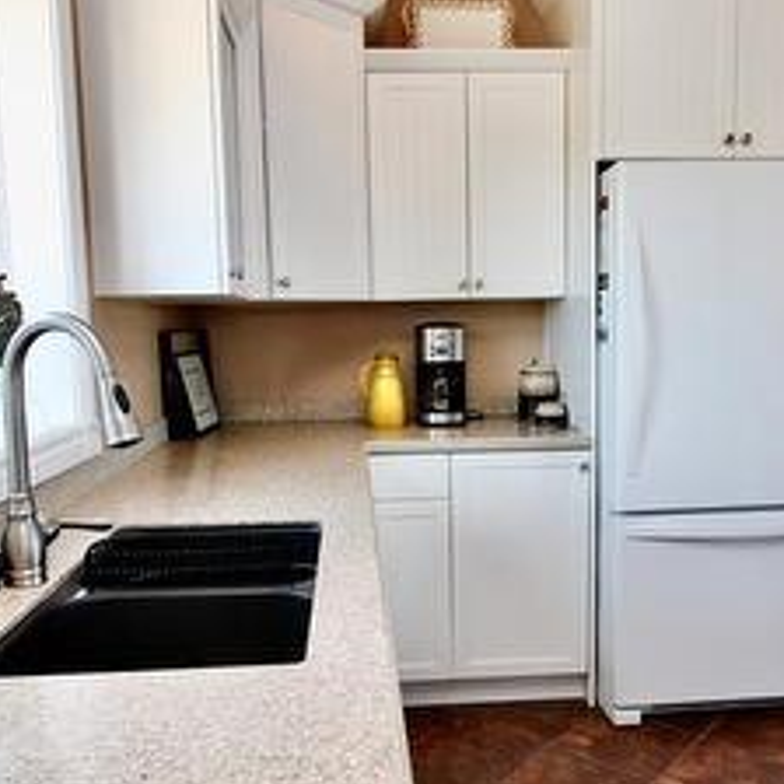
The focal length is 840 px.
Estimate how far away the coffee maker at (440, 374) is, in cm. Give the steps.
Endpoints: (439, 322), (442, 426)
Physical span ≈ 36.9 cm
Apparent span = √((442 - 439)² + (426 - 322)²) = 104 px
Depth = focal length × physical span / apparent span = 840 × 36.9 / 104 = 298.0 cm
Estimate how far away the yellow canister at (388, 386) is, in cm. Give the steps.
Endpoints: (386, 351), (385, 430)
Physical span ≈ 28.0 cm
Apparent span = √((386 - 385)² + (430 - 351)²) = 79 px
Depth = focal length × physical span / apparent span = 840 × 28.0 / 79 = 297.7 cm
